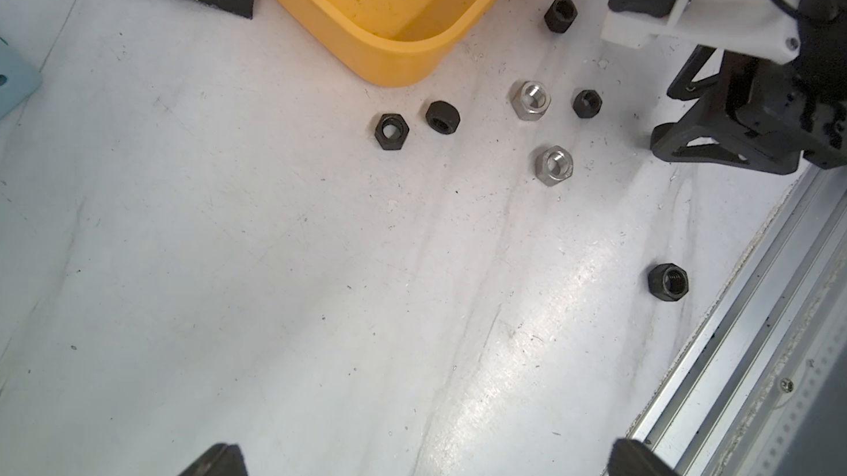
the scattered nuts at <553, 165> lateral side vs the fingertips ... Right
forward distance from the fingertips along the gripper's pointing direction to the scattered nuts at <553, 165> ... 21.7 centimeters
